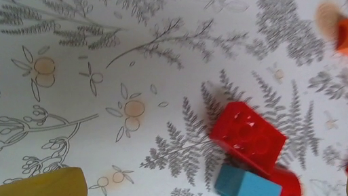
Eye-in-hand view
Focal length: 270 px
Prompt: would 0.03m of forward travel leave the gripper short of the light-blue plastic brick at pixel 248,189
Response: Yes.

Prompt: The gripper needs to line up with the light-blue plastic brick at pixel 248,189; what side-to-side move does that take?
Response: Right 2.2cm.

